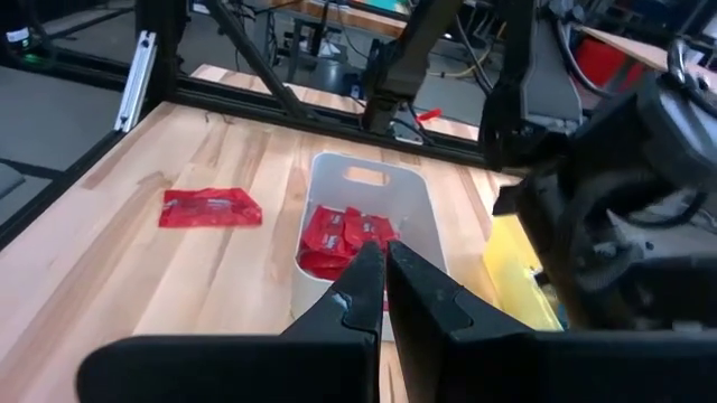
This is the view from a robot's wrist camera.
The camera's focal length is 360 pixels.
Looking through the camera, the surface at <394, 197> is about 18 in away.
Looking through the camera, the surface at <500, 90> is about 12 in away.
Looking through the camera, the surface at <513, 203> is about 11 in away.
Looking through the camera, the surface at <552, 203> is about 10 in away.
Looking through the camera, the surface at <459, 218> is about 21 in away.
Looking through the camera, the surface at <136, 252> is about 14 in away.
